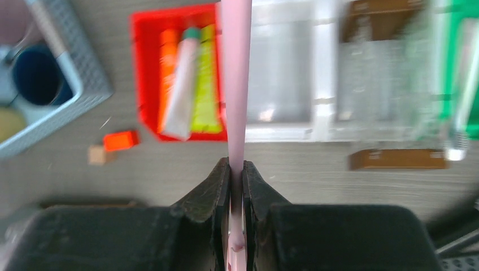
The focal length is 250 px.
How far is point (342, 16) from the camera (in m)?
0.288
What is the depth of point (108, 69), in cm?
42.0
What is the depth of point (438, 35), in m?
0.251
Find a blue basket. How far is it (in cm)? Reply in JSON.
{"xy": [62, 29], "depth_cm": 36.4}
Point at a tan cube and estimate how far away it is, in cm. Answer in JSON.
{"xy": [100, 156], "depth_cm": 41.4}
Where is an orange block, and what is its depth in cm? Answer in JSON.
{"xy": [118, 141], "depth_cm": 40.7}
